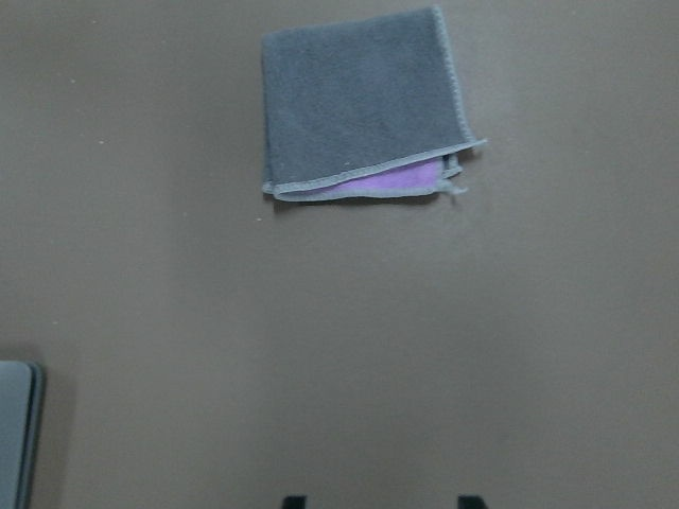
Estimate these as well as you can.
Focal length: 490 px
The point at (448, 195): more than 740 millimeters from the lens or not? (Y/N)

N

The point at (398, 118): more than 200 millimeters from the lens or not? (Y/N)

Y

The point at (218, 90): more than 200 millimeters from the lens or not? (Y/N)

Y

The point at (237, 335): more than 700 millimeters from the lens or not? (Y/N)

N

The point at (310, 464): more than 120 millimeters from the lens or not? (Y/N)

Y

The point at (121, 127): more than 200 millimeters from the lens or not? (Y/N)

Y

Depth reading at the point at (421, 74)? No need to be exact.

~317 millimeters

